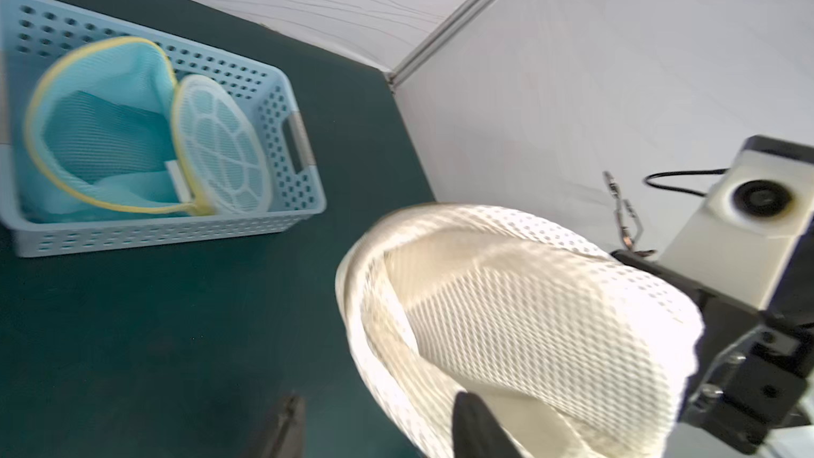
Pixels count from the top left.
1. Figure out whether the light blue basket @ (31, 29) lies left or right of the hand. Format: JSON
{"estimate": "left"}
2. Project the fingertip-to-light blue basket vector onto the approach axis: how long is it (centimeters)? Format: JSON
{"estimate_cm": 29.9}
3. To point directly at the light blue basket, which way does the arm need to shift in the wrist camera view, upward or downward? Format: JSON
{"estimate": "up"}
